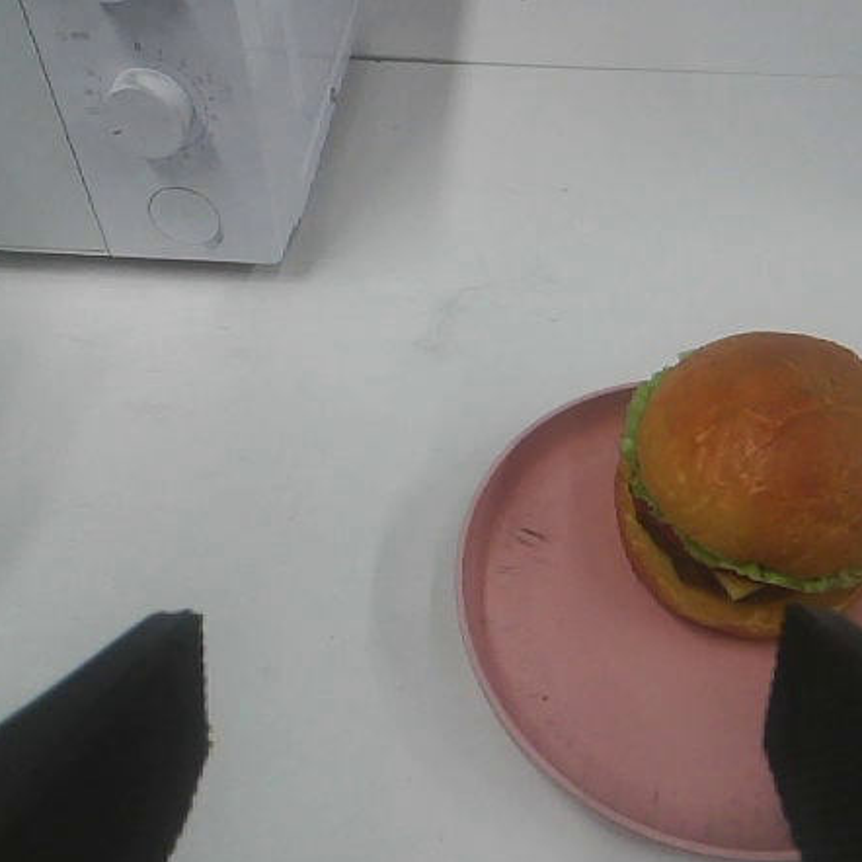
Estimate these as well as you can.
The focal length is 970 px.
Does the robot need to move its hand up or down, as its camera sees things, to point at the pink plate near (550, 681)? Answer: down
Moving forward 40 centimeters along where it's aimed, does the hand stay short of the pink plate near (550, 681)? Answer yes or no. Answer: No.
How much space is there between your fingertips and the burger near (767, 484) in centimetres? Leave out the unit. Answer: 21.2
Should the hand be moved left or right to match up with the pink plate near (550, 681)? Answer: right
